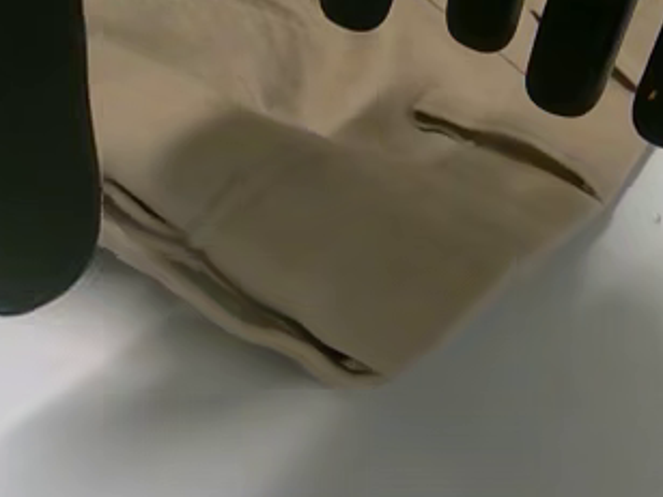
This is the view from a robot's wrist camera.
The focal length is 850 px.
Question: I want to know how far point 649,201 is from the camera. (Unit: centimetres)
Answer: The depth is 22 cm.

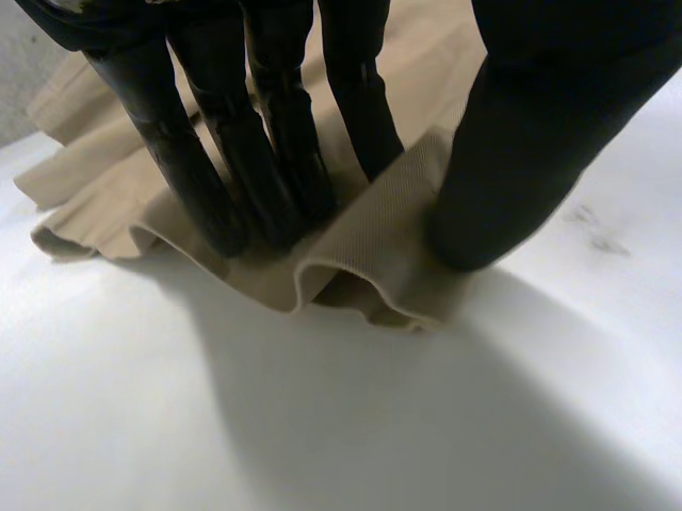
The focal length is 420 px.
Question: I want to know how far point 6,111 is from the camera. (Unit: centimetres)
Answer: The depth is 57 cm.

